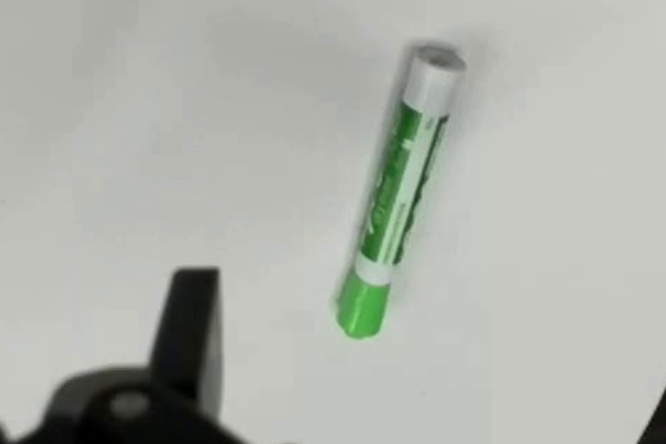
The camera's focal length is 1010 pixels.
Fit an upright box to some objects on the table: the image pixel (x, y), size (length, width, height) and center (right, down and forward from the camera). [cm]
- green marker: [434, 74], [11.7, 1.9, 2.6], [2.1, -0.7, 37.2] cm

